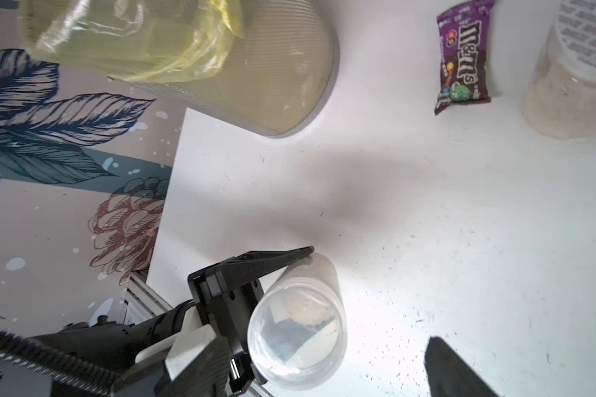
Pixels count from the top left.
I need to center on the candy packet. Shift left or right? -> Right!
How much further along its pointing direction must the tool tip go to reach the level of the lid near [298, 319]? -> The lid near [298, 319] is 39 mm ahead.
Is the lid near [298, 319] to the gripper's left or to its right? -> Left.
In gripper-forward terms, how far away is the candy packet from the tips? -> The candy packet: 294 mm.
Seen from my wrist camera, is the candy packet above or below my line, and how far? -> Just 139 mm up.
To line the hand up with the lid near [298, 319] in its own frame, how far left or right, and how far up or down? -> You'd move 18 mm left and 30 mm down.
